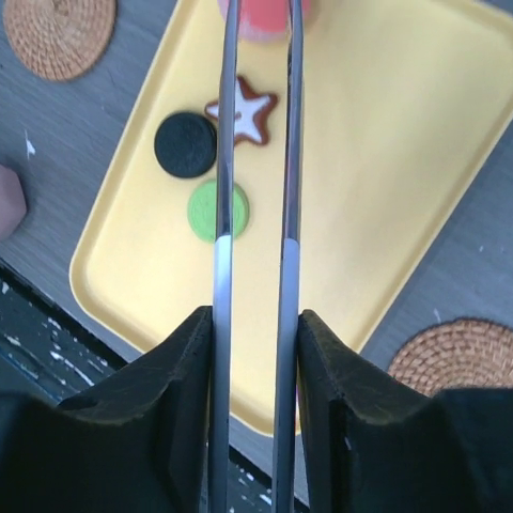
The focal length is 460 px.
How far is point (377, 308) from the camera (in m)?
0.306
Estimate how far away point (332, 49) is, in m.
0.289
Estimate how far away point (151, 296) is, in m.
0.357
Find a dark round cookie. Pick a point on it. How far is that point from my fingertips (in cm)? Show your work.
Where the fingertips would meet: pixel (253, 318), depth ≈ 14.9 cm
Dark round cookie: pixel (184, 136), depth ≈ 31.6 cm
Ahead = object depth − fingertip depth = 31.6 − 14.9 = 16.7 cm
Right of the fingertips ≈ -5.0 cm
Down from the fingertips ≈ -10.4 cm
Straight-line distance = √(ahead² + right² + down²) = √(16.7² + (-5.0)² + (-10.4)²) = 20.3 cm
